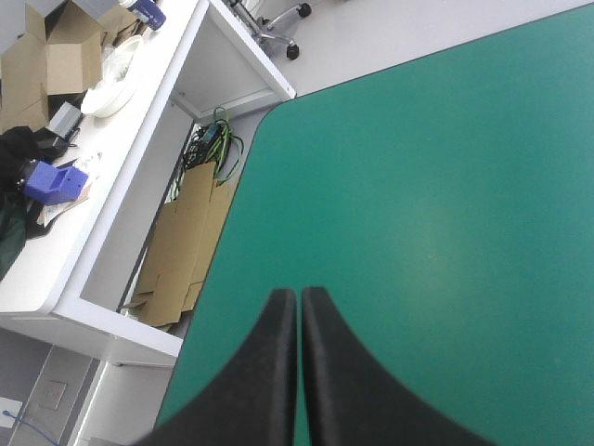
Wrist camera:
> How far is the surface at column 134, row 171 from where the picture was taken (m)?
About 1.24 m.
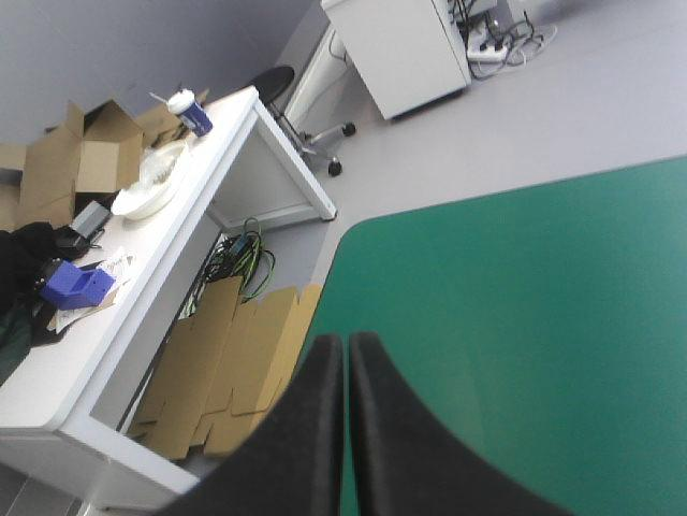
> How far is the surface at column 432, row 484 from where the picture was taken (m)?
About 0.06 m.
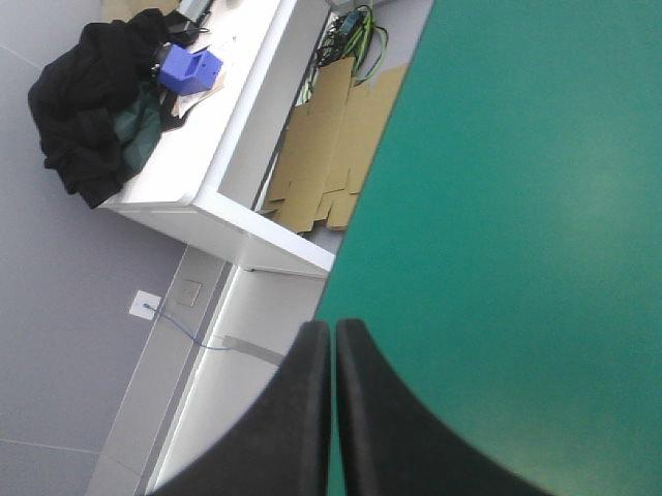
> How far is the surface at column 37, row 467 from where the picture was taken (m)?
About 1.63 m.
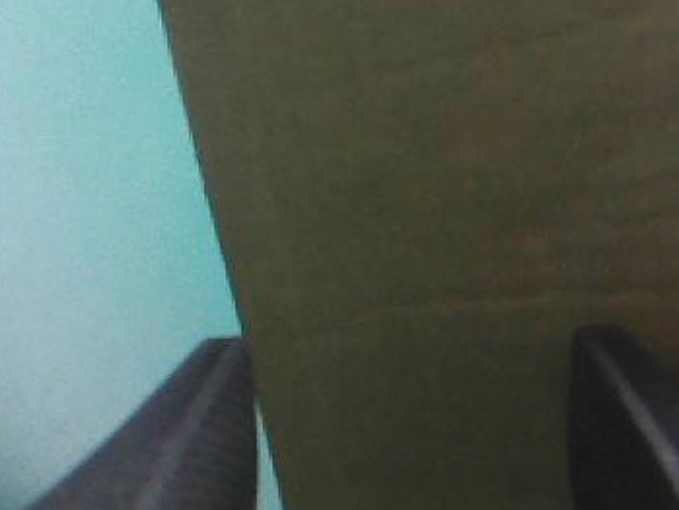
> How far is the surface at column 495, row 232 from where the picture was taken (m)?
About 0.12 m.
